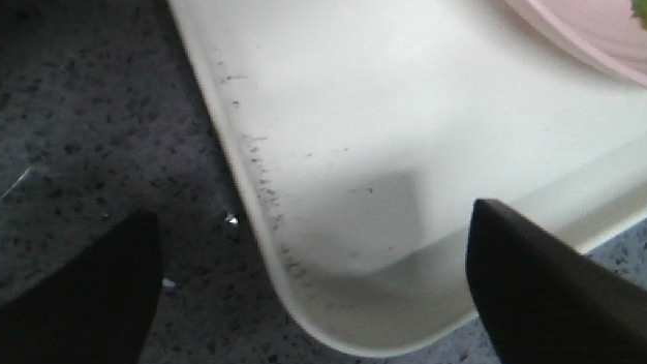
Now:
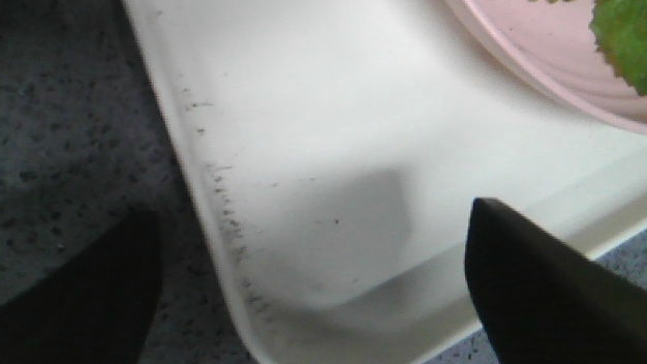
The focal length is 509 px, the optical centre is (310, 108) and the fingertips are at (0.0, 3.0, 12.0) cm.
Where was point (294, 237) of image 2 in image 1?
[329, 206]
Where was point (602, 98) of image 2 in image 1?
[638, 65]
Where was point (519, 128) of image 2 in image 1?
[550, 100]
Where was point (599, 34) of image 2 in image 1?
out of view
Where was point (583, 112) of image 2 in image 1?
[622, 76]
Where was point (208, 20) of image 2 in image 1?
out of view
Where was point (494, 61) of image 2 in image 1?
[529, 28]
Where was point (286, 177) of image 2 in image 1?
[320, 147]
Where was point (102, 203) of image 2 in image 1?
[144, 173]
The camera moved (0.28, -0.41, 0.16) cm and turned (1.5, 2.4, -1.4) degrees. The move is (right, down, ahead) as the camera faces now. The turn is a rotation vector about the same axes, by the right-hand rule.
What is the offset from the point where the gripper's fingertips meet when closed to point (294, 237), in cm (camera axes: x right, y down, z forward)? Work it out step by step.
Same point in image 1: (329, 206)
Lens distortion: small
Corrected for the turn = (329, 206) rotated by (-1.5, -2.4, 1.4) degrees = (305, 220)
Shift in y = 220 - 237 = -17 px
Pixels from centre = 220 - 108 = 112 px
Depth = (focal length * move down - pixels from centre * move ahead) / shift = (509 * (-0.41) - 112 * 0.16) / (-17) = (-208.69 - 17.92) / (-17) = -226.61 / (-17) = 13.3 cm
Right of the camera = (x - centre x) * depth / focal length = (294 - 310) * 13.3 / 509 = -0.4 cm
Down from the camera = (y - centre y) * depth / focal length = (237 - 108) * 13.3 / 509 = 3.4 cm
Offset = (right, down, depth) - fingertips = (-0.4, 3.4, 13.3) - (0.0, 3.0, 12.0) = (-0.4, 0.4, 1.3) cm
Is that point where the fingertips would close? maybe
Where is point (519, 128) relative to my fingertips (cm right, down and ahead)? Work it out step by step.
Same point in image 1: (550, 100)
Lens distortion: small
Corrected for the turn = (550, 100) rotated by (-1.5, -2.4, 1.4) degrees = (524, 119)
Shift in y = 119 - 128 = -9 px, too small to triangulate
Estimated depth ≈ 15.9 cm
Right of the camera = (x - centre x) * depth / focal length = (519 - 310) * 15.9 / 509 = 6.5 cm
Down from the camera = (y - centre y) * depth / focal length = (128 - 108) * 15.9 / 509 = 0.6 cm
Offset = (right, down, depth) - fingertips = (6.5, 0.6, 15.9) - (0.0, 3.0, 12.0) = (6.5, -2.4, 3.9) cm
Is that point where the fingertips would close? no
